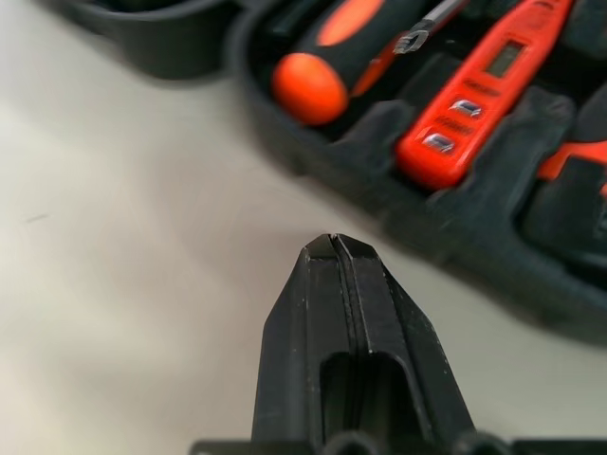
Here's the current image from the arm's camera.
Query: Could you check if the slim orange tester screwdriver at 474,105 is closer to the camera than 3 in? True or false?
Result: False.
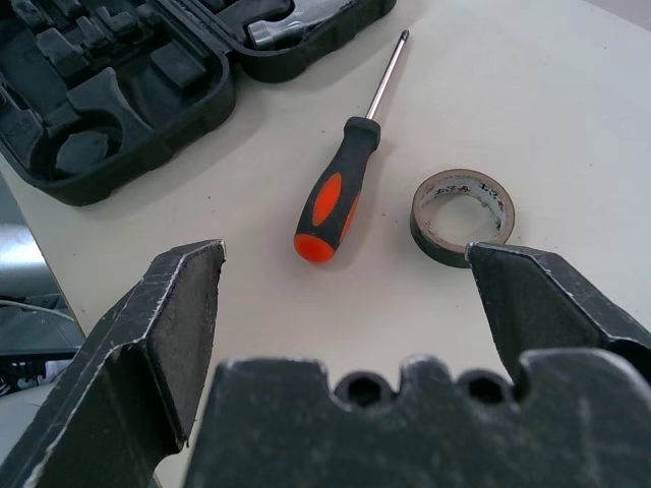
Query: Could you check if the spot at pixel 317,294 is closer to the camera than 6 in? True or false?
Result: False.
